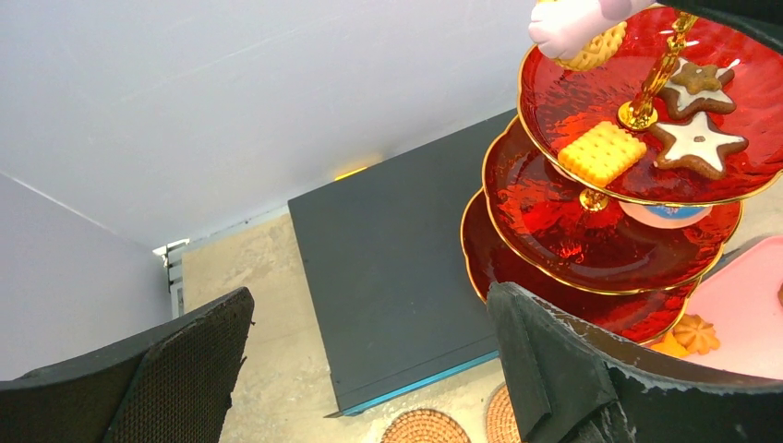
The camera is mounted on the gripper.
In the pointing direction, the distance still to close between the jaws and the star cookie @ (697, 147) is 10.5 cm.
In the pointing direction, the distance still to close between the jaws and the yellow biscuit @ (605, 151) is 10.8 cm.
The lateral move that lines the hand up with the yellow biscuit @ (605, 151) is 13.1 cm to the right.
